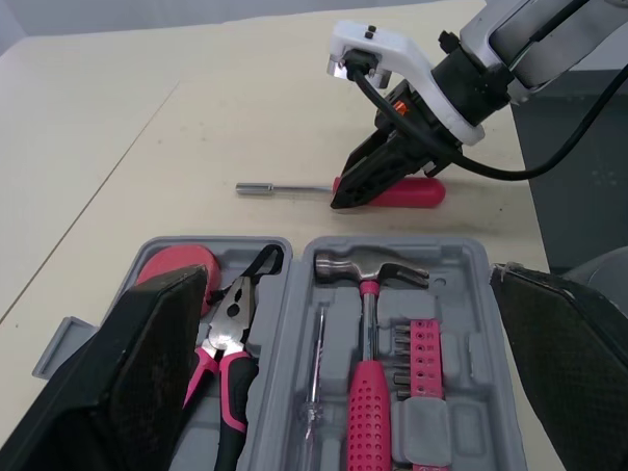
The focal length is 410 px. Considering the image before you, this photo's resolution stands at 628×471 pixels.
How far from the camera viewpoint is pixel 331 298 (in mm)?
262

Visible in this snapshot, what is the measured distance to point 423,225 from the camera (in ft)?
1.02

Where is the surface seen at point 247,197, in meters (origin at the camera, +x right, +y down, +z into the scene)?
(-0.058, -0.034, 0.365)

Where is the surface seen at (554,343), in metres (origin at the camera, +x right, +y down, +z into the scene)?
(0.044, 0.020, 0.075)

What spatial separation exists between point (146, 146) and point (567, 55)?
1.290ft

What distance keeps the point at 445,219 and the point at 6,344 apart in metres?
0.34

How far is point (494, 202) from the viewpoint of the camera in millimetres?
316

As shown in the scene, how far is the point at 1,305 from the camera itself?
1.062 ft

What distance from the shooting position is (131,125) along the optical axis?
0.48 metres

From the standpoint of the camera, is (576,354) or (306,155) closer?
(576,354)

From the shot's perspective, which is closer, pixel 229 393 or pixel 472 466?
pixel 472 466

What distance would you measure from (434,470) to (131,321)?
0.17 metres

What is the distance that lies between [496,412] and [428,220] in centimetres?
15.0

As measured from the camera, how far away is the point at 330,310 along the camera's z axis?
9.88 inches

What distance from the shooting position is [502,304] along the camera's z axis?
3.77 inches

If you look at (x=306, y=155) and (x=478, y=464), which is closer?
(x=478, y=464)

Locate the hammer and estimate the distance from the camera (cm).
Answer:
(368, 393), 21.1 cm

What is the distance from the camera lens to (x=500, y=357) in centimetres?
21.2
